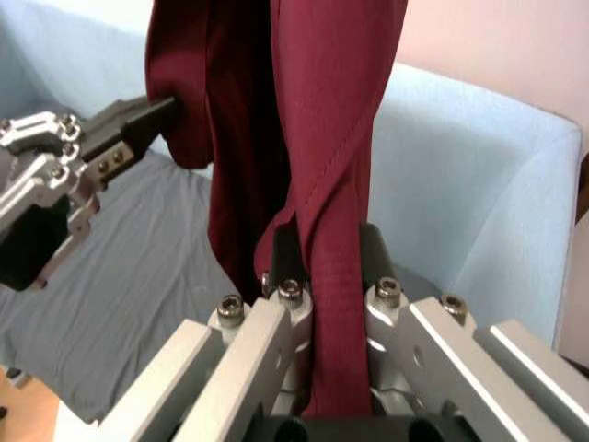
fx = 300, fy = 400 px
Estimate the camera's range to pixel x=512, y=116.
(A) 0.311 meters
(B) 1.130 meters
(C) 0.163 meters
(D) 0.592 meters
(D) 0.592 meters
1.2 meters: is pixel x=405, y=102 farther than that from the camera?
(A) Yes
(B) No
(B) No
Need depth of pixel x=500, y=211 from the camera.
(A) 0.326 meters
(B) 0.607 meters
(B) 0.607 meters
